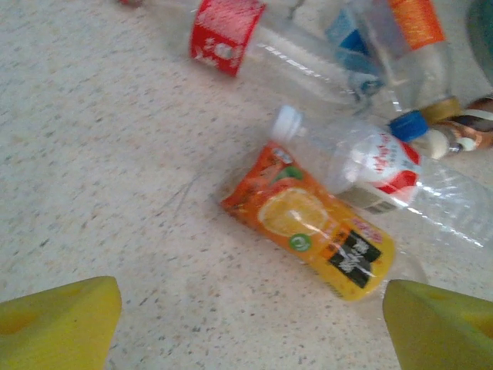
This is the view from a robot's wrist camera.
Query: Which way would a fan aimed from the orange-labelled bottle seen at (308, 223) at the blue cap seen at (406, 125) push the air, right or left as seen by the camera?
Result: right
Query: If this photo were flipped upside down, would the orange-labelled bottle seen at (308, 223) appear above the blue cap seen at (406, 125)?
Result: yes
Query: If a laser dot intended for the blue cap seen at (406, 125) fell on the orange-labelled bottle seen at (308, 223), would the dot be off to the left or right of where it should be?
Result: left
